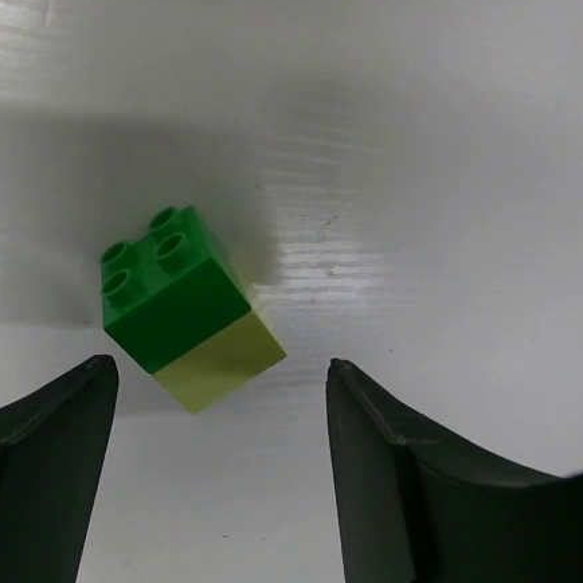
| sideways offset of the dark green brick seen at [172, 286] from fingertips | left: 0.008 m |
| the pale lime brick seen at [220, 360] offset from gripper (L/R) | right: 0.003 m |
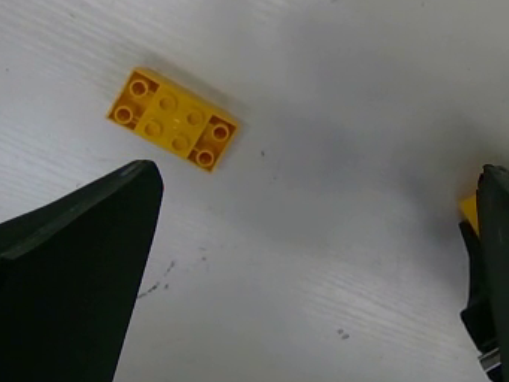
| sideways offset of the long orange brick from fingertips | left: 0.080 m |
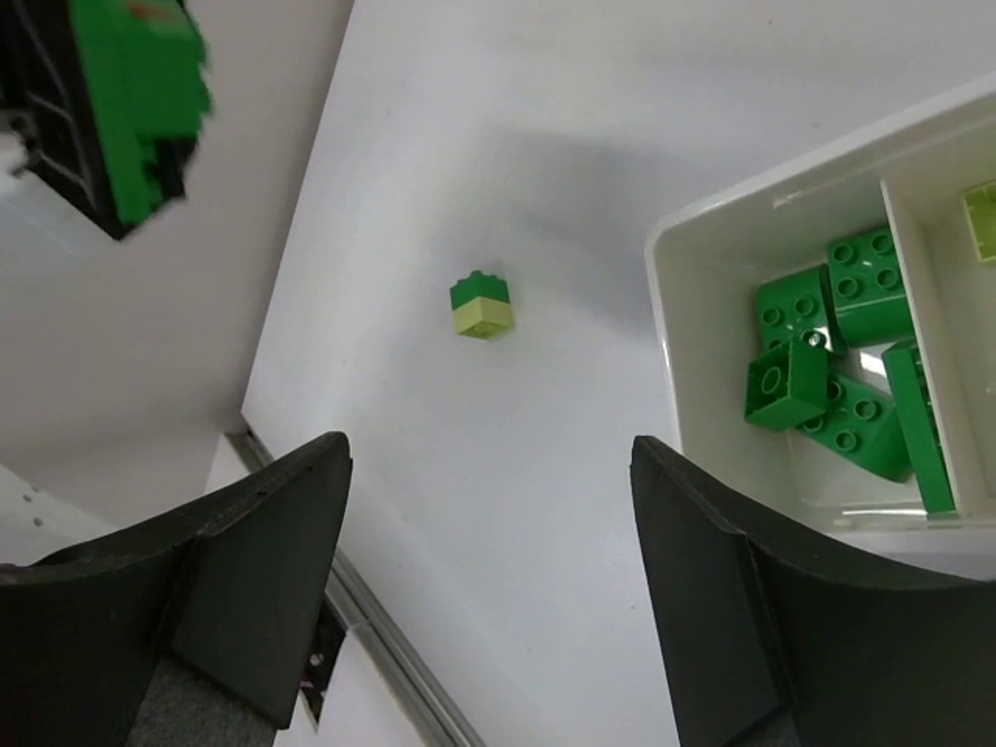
| sideways offset of the white tray seen at [673, 298] from fingertips | right: 0.076 m |
